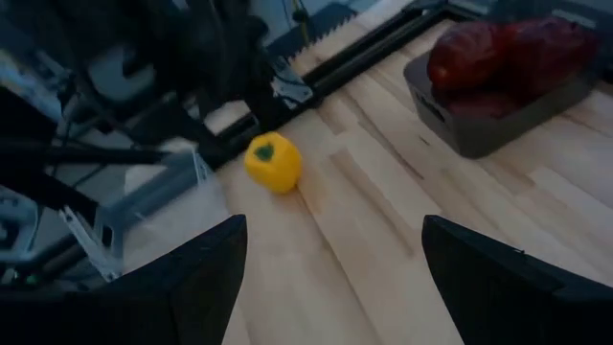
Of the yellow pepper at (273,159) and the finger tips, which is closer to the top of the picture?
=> The yellow pepper at (273,159)
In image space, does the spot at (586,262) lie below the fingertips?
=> Yes
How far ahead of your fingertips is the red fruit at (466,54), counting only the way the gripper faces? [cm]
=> 25.7 centimeters
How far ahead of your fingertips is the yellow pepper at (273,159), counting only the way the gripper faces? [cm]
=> 31.1 centimeters
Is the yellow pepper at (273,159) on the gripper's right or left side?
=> Left
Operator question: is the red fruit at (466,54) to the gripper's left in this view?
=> No
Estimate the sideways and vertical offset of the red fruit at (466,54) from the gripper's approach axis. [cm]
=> 15.7 centimeters right, then 6.0 centimeters up
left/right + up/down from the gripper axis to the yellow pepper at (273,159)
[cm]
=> 6.0 centimeters left, then 7.5 centimeters down
